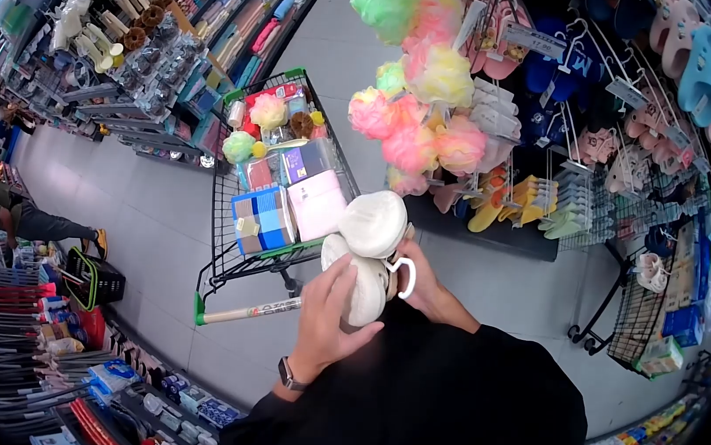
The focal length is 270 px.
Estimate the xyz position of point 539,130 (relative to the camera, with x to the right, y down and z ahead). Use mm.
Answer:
(633, -300, 728)

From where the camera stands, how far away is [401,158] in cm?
57.9

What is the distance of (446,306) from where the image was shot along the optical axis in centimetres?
37.2

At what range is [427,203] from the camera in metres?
1.48

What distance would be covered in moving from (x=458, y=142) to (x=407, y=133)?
0.12 metres

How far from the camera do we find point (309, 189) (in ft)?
2.91

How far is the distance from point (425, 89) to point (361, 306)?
1.072 ft

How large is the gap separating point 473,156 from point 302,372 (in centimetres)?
54.0

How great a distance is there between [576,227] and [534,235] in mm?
297

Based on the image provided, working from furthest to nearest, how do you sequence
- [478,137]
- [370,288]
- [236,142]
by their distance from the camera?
[236,142], [478,137], [370,288]

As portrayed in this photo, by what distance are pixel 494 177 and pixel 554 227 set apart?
23.49 inches

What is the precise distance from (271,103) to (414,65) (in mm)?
665

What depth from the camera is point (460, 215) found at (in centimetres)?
135.2

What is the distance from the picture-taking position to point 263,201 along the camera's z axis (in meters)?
0.84

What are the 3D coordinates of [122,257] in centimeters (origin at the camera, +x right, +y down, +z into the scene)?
(-217.9, 38.2, 182.8)

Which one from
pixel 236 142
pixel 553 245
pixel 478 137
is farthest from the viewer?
pixel 553 245

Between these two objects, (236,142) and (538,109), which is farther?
(236,142)

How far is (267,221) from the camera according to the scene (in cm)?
83.6

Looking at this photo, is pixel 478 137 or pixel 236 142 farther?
pixel 236 142

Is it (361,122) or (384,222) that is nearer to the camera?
(384,222)

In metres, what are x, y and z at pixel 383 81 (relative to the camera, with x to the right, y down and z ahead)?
(0.076, -0.362, 0.629)

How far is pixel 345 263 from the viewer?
1.101ft

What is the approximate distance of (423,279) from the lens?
35.4cm
